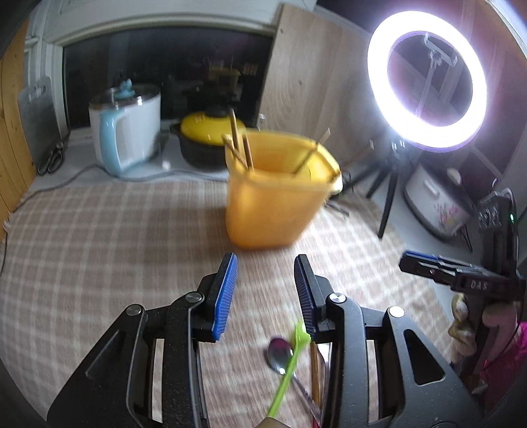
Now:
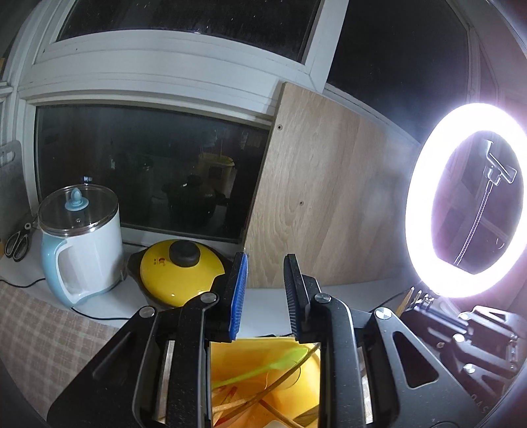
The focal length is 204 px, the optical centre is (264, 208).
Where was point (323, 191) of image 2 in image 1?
[317, 76]
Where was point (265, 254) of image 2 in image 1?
[275, 121]
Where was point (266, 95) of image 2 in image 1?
[270, 12]
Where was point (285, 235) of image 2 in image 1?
[289, 106]
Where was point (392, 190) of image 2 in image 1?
hidden
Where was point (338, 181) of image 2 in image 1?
[328, 70]
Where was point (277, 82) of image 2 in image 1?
[278, 4]
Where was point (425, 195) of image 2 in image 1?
[379, 60]
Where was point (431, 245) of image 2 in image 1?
[392, 94]
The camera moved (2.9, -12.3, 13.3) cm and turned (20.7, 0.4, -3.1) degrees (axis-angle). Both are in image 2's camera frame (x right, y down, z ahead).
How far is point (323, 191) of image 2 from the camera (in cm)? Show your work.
In image 1: (317, 76)
Lens distortion: too large to triangulate
Estimated depth ≈ 37.8 cm
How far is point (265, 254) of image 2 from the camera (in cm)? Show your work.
In image 1: (275, 121)
Lens distortion: too large to triangulate
Estimated depth ≈ 39.1 cm
